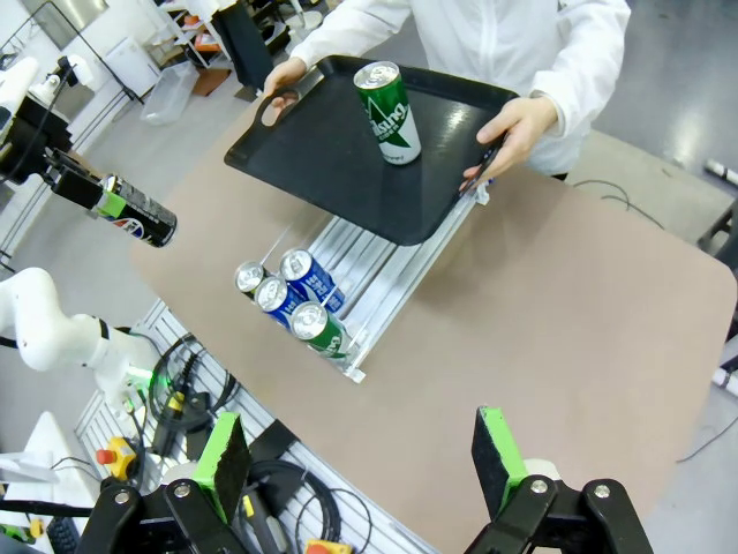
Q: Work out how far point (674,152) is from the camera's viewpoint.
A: 155.6 centimetres.
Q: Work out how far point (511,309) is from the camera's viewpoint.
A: 60.2 centimetres.
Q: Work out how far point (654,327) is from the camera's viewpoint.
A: 51.9 centimetres.
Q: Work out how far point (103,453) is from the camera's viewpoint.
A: 77.0 centimetres.
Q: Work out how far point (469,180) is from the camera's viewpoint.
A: 48.0 centimetres.
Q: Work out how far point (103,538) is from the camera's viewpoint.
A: 7.4 centimetres.
